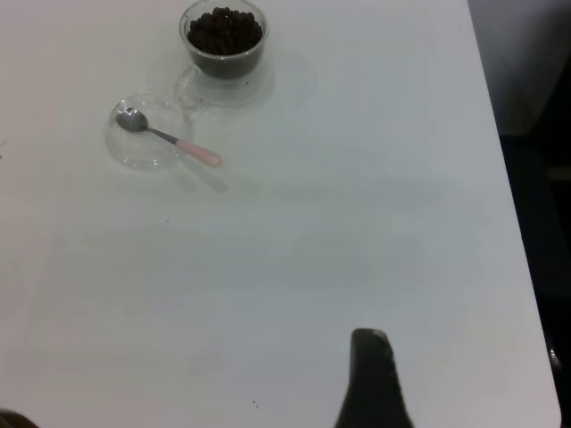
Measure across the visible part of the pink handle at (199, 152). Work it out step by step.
True size ≈ 5.1 cm
Endpoints: (177, 141), (221, 163)
Size in the image = sqrt((221 - 177)^2 + (163 - 141)^2) = 49 px
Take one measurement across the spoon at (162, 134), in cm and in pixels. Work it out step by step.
True size ≈ 11.8 cm
Endpoints: (119, 113), (220, 164)
Size in the image = sqrt((220 - 119)^2 + (164 - 113)^2) = 113 px
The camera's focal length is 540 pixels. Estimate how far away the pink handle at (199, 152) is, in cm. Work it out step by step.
Distance from the camera = focal length * true size / size in the image = 540 * 5.1 / 49 = 56.2 cm
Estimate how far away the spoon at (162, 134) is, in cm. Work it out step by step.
Distance from the camera = focal length * true size / size in the image = 540 * 11.8 / 113 = 56.4 cm
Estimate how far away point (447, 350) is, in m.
0.459
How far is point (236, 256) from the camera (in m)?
0.491
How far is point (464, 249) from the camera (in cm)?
50.5
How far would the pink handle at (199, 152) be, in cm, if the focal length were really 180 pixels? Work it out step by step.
Distance from the camera = focal length * true size / size in the image = 180 * 5.1 / 49 = 18.7 cm
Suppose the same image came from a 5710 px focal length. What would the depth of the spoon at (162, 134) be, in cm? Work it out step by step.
Distance from the camera = focal length * true size / size in the image = 5710 * 11.8 / 113 = 596.3 cm
